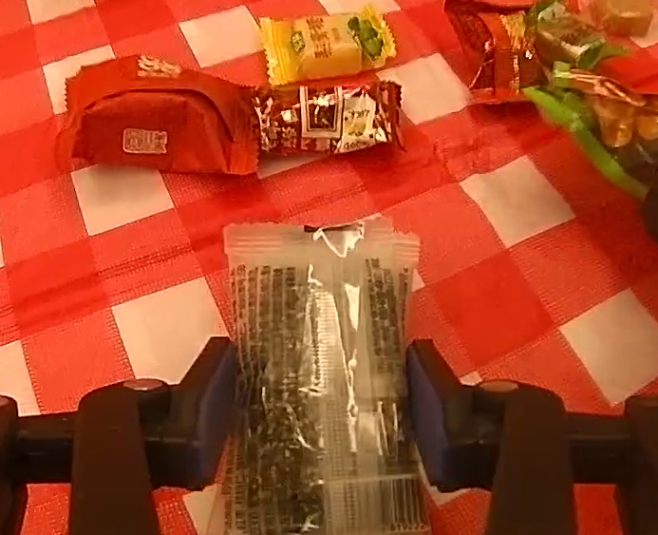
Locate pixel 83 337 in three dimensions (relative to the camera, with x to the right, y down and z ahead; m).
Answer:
(-0.067, 0.020, 0.185)

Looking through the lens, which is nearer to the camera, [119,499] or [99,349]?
[119,499]

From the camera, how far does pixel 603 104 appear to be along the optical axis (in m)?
0.195

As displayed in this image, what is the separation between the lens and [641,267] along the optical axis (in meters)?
0.201

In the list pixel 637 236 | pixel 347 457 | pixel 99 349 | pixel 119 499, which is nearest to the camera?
pixel 119 499

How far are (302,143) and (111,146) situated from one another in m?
0.058

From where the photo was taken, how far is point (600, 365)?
0.185m

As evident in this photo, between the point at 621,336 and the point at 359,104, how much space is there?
10.5 centimetres

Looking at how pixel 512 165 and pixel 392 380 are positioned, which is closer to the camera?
pixel 392 380

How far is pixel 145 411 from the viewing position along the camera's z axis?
103 millimetres

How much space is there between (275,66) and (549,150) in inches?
3.80

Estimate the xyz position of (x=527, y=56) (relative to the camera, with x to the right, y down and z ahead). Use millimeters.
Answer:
(68, -71, 227)

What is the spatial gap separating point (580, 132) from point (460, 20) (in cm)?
6.6

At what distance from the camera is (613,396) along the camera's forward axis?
0.592ft

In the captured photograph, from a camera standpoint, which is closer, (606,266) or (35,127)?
(606,266)

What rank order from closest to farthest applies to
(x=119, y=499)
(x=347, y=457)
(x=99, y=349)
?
(x=119, y=499), (x=347, y=457), (x=99, y=349)

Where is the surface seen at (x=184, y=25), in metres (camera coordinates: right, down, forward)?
(-0.055, -0.091, 0.255)

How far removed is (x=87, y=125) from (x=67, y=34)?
3.02 inches

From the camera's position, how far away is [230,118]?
0.206 m

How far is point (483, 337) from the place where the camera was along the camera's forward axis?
19.0 centimetres

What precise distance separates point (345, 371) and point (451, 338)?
1.93 inches

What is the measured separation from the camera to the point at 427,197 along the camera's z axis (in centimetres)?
21.3

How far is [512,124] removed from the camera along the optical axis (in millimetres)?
229
